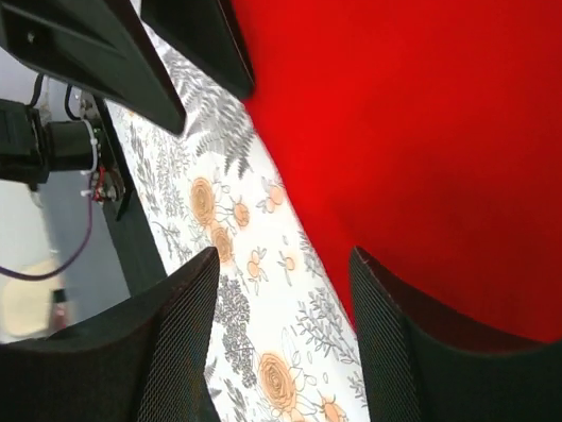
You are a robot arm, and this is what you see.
Q1. dist the spot at pixel 373,353 to the spot at pixel 306,140? Use millimeters. Roughly is fine.
A1. 113 millimetres

Q2. What depth would a depth sensor at the camera report for the spot at pixel 248,229? Use millimeters. Roughly is fine.
A2. 290 millimetres

Q3. Let me know the depth of the spot at pixel 43,117. Use millimeters. Roughly is fine.
A3. 497 millimetres

Q4. Distance from the spot at pixel 248,229 to the spot at pixel 56,46? Use millimeters. Roughly is fine.
A4. 159 millimetres

Q5. What's the distance from my viewpoint to the spot at pixel 306,140? Use millimeters. Roughly is fine.
A5. 194 millimetres

Q6. Check whether the distance from the camera to the spot at pixel 56,46 is below 290 millimetres.
A6. yes

Q7. What's the depth of the spot at pixel 35,9 in this frame? Use millimeters. Roughly is fine.
A7. 158 millimetres

Q8. Tell me which of the spot at pixel 373,353 and the spot at pixel 499,335 is more distant from the lens.
A8. the spot at pixel 373,353

